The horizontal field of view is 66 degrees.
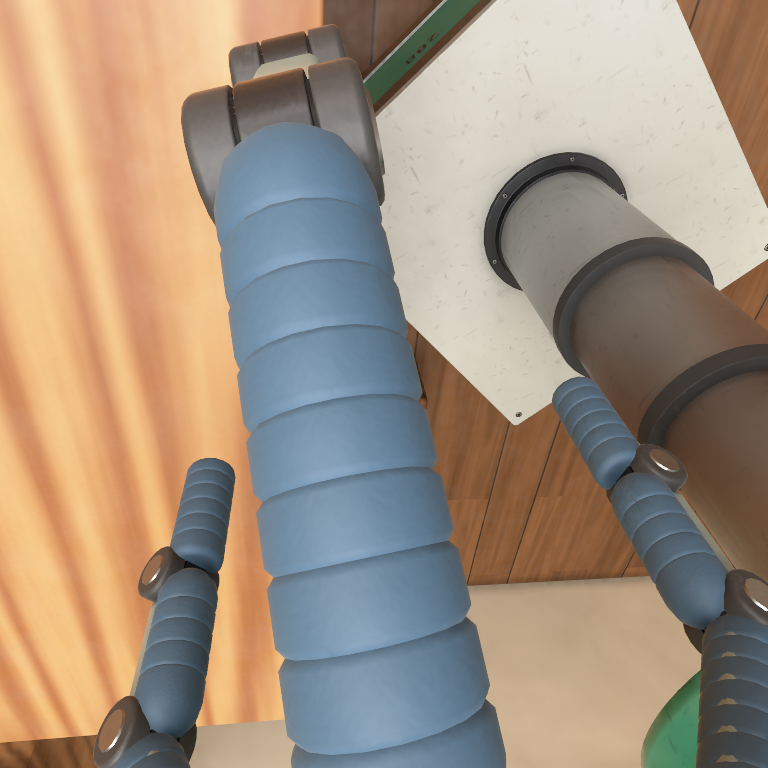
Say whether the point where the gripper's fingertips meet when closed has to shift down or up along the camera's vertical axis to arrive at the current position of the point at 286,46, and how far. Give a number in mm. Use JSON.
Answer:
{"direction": "up", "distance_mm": 40}

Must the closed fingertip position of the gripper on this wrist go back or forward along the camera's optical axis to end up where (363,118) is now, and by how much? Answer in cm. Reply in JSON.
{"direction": "back", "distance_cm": 12.1}

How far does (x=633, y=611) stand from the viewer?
1813 mm

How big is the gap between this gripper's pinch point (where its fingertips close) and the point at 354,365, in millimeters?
131

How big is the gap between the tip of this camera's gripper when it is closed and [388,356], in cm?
12.9

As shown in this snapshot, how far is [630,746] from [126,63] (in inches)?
70.94

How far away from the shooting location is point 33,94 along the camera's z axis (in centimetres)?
23.4

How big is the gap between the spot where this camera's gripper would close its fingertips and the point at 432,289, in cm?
67.5

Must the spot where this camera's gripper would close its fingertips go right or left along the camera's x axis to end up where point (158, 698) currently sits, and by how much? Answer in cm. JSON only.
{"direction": "left", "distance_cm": 4.7}

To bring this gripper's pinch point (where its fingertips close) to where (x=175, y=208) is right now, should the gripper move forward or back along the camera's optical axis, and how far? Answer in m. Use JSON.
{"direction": "forward", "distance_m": 0.092}

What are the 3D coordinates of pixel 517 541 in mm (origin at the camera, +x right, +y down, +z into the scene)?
(396, 468, 1737)

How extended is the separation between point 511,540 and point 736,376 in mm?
1388

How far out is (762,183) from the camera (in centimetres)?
113.8

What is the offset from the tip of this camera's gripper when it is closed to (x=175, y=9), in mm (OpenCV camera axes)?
(-75, -131, 47)

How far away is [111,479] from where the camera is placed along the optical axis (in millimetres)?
362

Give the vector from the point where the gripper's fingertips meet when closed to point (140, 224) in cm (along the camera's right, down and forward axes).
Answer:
(-10.8, -6.2, 9.4)

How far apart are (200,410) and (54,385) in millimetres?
77

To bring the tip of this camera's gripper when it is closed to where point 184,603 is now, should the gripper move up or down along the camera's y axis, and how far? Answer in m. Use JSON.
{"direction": "down", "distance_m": 0.068}

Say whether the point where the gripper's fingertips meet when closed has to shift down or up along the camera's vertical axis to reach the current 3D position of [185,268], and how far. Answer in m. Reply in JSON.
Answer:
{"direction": "up", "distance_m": 0.045}

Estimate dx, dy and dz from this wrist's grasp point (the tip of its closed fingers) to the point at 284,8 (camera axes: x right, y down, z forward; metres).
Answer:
(-0.034, -0.134, 0.051)
